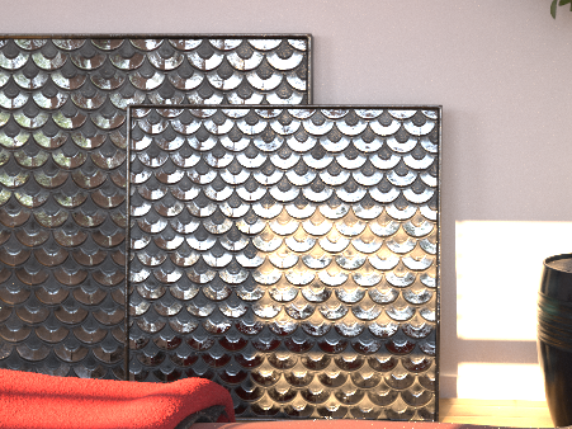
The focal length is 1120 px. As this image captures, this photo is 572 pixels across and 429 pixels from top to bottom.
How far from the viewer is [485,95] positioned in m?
3.72

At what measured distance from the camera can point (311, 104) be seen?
11.8 ft

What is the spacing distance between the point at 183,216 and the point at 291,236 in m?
0.36

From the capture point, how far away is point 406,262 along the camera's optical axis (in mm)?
3599

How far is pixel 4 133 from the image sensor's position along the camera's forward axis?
3.80 meters

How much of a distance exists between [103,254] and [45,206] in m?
0.26

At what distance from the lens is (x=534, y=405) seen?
378 centimetres

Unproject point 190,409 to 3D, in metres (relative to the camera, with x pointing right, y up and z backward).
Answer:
(-0.17, -0.34, -1.97)

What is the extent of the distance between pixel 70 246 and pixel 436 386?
1306 mm

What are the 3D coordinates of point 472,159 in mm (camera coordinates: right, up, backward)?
(626, 185, -3751)

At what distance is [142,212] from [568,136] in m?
1.43

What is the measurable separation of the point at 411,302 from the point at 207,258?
2.22ft

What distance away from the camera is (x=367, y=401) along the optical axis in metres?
3.62

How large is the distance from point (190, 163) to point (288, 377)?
0.76 meters

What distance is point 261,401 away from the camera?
12.0ft

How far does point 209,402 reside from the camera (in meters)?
2.15

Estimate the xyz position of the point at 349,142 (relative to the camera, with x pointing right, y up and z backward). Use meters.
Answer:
(0.20, 0.23, -3.61)

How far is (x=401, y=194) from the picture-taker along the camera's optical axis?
360 centimetres
